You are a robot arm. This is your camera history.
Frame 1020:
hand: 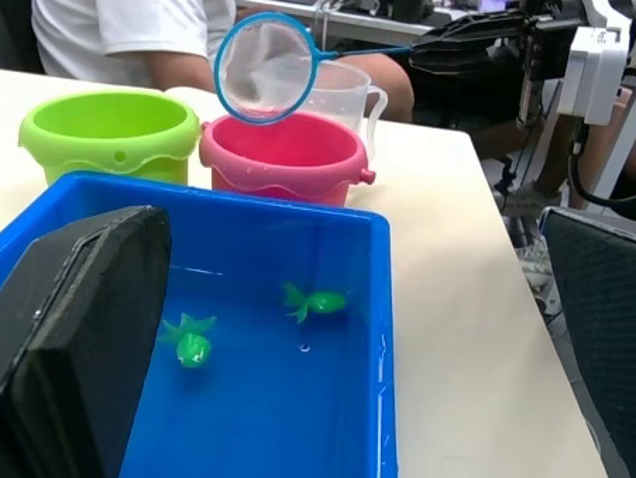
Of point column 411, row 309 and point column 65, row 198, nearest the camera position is point column 65, row 198.
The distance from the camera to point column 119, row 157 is 344 millimetres.
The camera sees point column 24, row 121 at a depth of 361 millimetres.
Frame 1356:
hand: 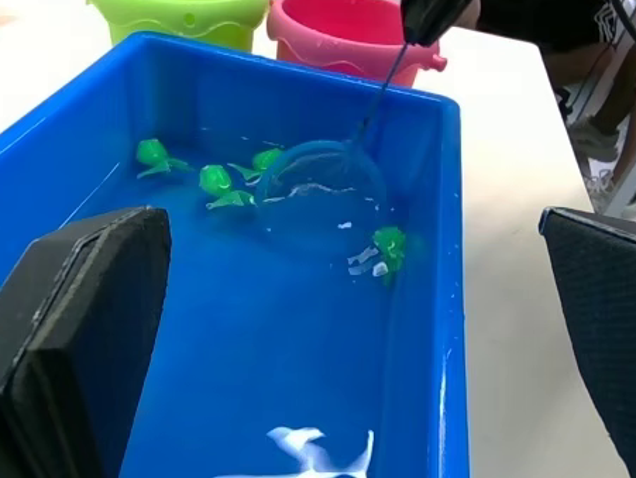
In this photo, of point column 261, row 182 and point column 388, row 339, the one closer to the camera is point column 388, row 339.
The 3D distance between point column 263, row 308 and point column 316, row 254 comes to 45 millimetres.
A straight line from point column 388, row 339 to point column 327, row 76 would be 145 millimetres long.
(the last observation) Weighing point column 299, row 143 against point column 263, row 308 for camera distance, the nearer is point column 263, row 308.
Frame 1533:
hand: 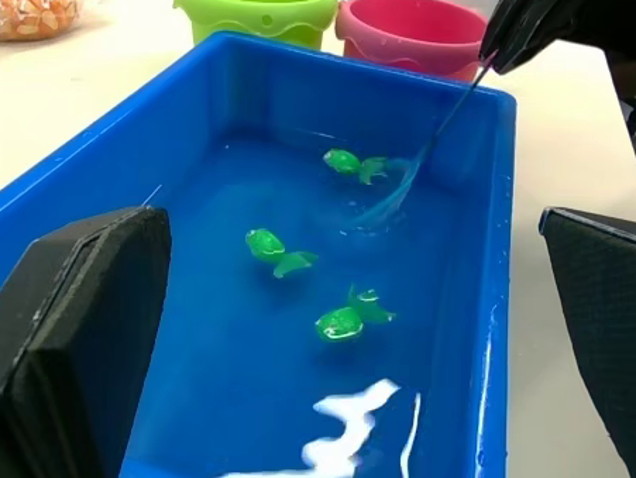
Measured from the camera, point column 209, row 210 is 311 millimetres away.
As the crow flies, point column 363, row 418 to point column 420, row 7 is 336 millimetres.
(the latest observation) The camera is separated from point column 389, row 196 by 333 millimetres.
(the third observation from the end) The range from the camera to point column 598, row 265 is 80 millimetres.
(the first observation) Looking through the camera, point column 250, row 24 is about 374 millimetres away.
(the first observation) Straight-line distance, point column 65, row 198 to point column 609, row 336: 307 millimetres.
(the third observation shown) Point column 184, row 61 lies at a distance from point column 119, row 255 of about 266 millimetres.
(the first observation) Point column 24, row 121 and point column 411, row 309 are 285 millimetres apart.
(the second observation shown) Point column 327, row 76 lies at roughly 299 millimetres from the camera.
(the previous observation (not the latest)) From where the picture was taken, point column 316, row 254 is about 276 millimetres away.
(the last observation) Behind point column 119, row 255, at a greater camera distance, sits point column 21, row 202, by 132 millimetres.
